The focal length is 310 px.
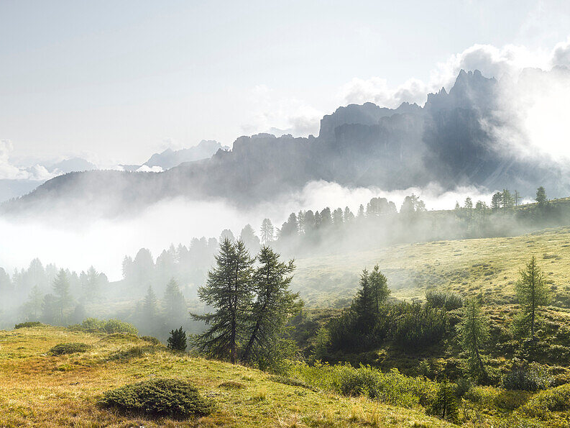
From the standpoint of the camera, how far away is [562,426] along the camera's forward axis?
1722 cm

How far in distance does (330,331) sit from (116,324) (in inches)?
1729

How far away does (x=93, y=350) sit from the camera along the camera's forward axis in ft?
91.7

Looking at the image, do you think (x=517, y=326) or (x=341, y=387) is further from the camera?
(x=517, y=326)

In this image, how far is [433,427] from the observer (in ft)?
44.0

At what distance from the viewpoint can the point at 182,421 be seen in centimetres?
1271

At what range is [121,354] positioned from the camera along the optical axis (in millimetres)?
26275

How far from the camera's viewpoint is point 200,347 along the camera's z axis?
3269cm

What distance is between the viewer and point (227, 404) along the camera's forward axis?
1491cm

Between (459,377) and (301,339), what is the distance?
3362 centimetres

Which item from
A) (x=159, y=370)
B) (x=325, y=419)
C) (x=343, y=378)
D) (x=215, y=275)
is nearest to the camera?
(x=325, y=419)

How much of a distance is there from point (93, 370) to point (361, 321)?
42.7m

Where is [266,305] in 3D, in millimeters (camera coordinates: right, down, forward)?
(-2097, 9851, 33320)

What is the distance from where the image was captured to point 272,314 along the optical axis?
1300 inches

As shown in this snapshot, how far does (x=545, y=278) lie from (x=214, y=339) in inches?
2356

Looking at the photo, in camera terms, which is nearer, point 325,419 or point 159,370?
point 325,419

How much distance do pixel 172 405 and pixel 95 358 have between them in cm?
1603

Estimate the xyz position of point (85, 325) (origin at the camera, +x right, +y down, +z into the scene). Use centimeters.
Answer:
(-3958, 2219, 6039)

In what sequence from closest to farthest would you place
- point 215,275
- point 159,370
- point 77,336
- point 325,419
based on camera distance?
point 325,419
point 159,370
point 215,275
point 77,336

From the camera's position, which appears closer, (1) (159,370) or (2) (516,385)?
(1) (159,370)

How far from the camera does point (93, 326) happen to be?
60043mm

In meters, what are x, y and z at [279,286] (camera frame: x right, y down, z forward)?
(-0.74, 8.04, 34.15)

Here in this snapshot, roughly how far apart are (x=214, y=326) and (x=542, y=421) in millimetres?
26476
